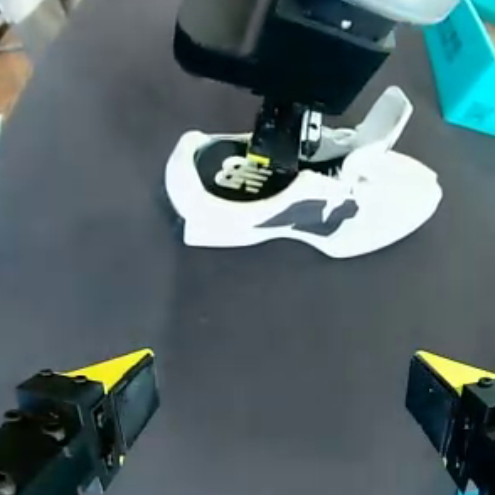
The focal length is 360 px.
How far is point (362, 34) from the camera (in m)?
0.152
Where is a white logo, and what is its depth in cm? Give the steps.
Location: (239, 175)
Endpoints: (223, 167), (262, 187)
Span in the image = √((262 − 223)² + (187 − 167)²) = 44 px
Physical span ≈ 3.9 cm
Depth = focal length × physical span ÷ span in the image = 360 × 3.9 ÷ 44 = 31.9 cm
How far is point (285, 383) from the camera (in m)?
0.327
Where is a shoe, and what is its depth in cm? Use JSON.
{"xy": [352, 211], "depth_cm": 33.5}
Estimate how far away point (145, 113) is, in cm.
41.2
